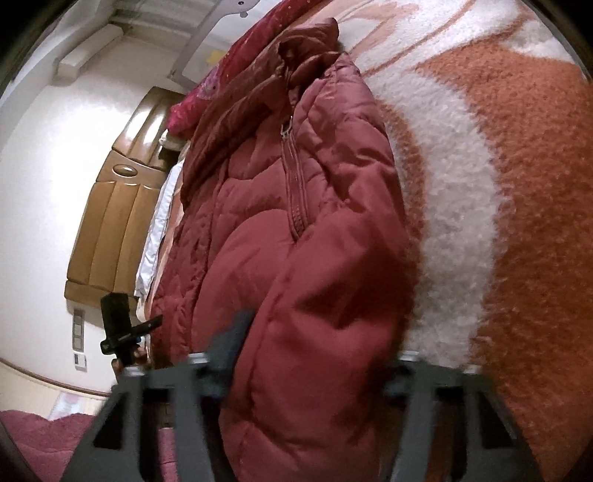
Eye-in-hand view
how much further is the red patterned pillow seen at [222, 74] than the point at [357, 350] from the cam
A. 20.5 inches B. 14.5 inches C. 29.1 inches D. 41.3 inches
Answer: C.
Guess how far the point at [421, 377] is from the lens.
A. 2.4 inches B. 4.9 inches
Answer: A.
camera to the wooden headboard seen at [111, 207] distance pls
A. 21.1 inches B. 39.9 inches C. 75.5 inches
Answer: B.
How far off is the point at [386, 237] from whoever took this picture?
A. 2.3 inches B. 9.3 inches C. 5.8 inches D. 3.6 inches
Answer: D.
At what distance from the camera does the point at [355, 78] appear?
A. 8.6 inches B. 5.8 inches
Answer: B.
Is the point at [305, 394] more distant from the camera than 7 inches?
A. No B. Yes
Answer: A.
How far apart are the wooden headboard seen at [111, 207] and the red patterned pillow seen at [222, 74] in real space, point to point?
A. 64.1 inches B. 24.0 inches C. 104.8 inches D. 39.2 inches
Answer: D.
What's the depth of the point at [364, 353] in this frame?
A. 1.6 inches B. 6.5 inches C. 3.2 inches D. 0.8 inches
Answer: C.
